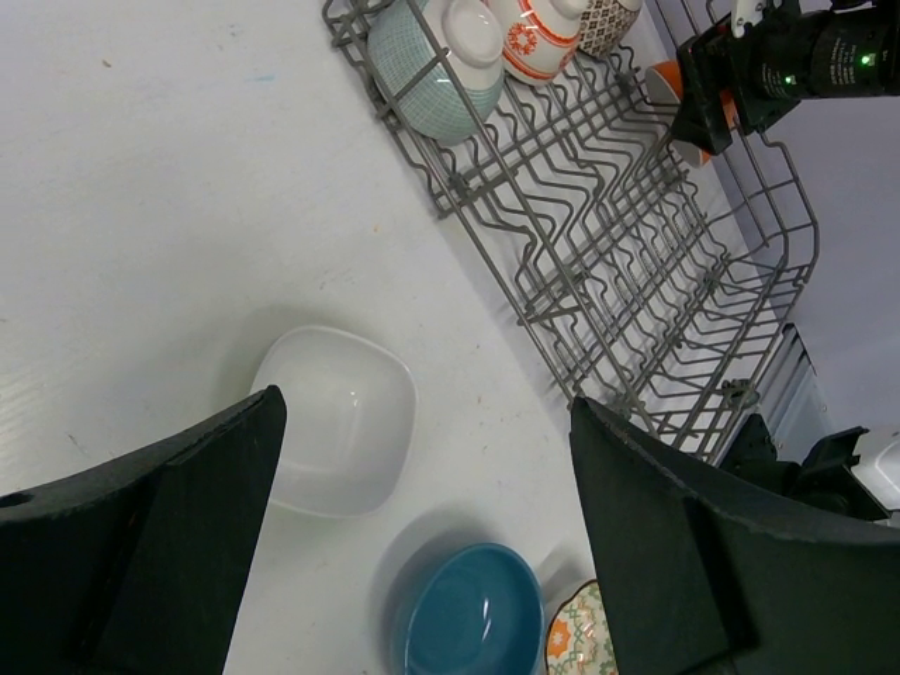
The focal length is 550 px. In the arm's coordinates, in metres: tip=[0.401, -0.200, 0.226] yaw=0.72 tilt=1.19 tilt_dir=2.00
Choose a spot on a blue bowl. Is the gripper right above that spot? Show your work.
Blue bowl: pixel (473, 619)
Going straight down, the gripper lands at: (228, 433)
Gap right in the picture ≈ 0.182 m
Gap up in the picture ≈ -0.125 m
Picture right, in the arm's axes = (cos(yaw), sin(yaw)) = (cos(0.72), sin(0.72)) = (0.752, 0.659)
Picture up, in the arm's axes = (-sin(yaw), cos(yaw)) = (-0.659, 0.752)
Move = gap right × picture right + gap up × picture up = 0.182 × (0.752, 0.659) + (-0.125) × (-0.659, 0.752) = (0.219, 0.026) m
Target = tip + move = (0.401, -0.200) + (0.219, 0.026) = (0.620, -0.174) m
Distance to move = √(0.219² + 0.026²) = 0.221 m
Lined up (within 0.02 m)? 0.221 ≥ 0.02, so no
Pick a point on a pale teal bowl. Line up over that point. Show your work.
Pale teal bowl: pixel (464, 24)
Going straight down, the gripper lands at: (228, 433)
Gap right in the picture ≈ 0.110 m
Gap up in the picture ≈ 0.280 m
Picture right, in the arm's axes = (cos(yaw), sin(yaw)) = (cos(0.72), sin(0.72)) = (0.752, 0.659)
Picture up, in the arm's axes = (-sin(yaw), cos(yaw)) = (-0.659, 0.752)
Move = gap right × picture right + gap up × picture up = 0.110 × (0.752, 0.659) + 0.280 × (-0.659, 0.752) = (-0.102, 0.283) m
Target = tip + move = (0.401, -0.200) + (-0.102, 0.283) = (0.299, 0.083) m
Distance to move = √((-0.102)² + 0.283²) = 0.301 m
Lined up already (within 0.02 m)? 0.301 ≥ 0.02, so no
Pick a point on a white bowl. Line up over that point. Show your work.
White bowl: pixel (348, 393)
Going straight down, the gripper lands at: (228, 433)
Gap right in the picture ≈ 0.074 m
Gap up in the picture ≈ 0.030 m
Picture right, in the arm's axes = (cos(yaw), sin(yaw)) = (cos(0.72), sin(0.72)) = (0.752, 0.659)
Picture up, in the arm's axes = (-sin(yaw), cos(yaw)) = (-0.659, 0.752)
Move = gap right × picture right + gap up × picture up = 0.074 × (0.752, 0.659) + 0.030 × (-0.659, 0.752) = (0.036, 0.071) m
Target = tip + move = (0.401, -0.200) + (0.036, 0.071) = (0.437, -0.129) m
Distance to move = √(0.036² + 0.071²) = 0.080 m
Lined up already (within 0.02 m)? 0.080 ≥ 0.02, so no
